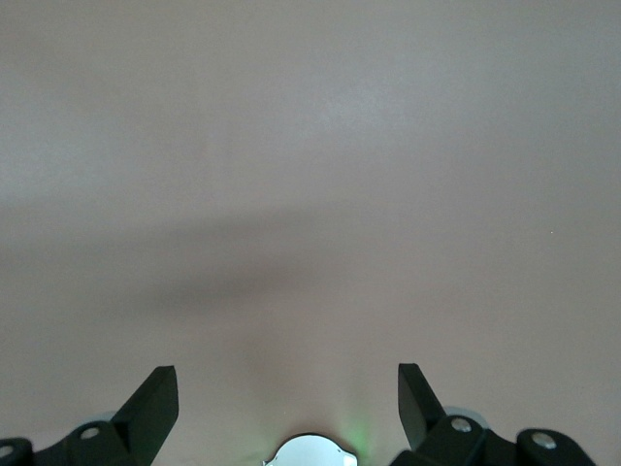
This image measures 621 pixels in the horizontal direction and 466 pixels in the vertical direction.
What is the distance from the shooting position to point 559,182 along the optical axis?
633mm

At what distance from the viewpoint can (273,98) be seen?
607 mm

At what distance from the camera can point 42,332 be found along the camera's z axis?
0.701 m

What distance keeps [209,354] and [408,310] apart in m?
0.383

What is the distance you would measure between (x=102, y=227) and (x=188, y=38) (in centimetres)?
35.1

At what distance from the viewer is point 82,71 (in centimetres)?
59.9

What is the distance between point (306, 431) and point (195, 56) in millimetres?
713

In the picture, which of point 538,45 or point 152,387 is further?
point 538,45

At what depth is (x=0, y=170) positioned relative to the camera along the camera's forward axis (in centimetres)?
63.5

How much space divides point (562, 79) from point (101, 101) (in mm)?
747

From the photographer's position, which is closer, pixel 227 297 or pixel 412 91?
pixel 412 91

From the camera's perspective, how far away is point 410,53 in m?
0.590

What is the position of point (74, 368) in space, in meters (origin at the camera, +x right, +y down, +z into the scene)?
(-0.461, 0.258, 0.717)

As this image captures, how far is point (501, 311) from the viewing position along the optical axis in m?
0.685

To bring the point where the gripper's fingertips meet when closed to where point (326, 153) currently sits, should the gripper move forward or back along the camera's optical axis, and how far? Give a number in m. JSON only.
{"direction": "forward", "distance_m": 0.462}

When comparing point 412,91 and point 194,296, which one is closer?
point 412,91

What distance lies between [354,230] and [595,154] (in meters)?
0.421

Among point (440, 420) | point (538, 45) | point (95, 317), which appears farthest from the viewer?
point (95, 317)

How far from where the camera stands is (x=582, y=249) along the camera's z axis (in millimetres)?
658

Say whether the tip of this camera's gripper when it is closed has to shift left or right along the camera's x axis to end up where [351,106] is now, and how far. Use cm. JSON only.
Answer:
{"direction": "right", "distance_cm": 7.4}

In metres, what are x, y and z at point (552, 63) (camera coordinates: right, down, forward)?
(0.381, -0.272, 0.592)

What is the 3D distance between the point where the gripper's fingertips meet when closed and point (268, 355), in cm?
57.4

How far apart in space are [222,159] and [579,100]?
0.592 meters

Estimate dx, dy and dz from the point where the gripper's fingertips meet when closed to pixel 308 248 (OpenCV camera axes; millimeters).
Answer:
(2, -36, 497)

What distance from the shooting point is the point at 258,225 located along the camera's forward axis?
65.3cm

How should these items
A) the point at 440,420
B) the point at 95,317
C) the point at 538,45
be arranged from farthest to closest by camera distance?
the point at 95,317, the point at 538,45, the point at 440,420

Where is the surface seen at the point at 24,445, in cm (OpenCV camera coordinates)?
(-7.6, 5.6, 9.9)
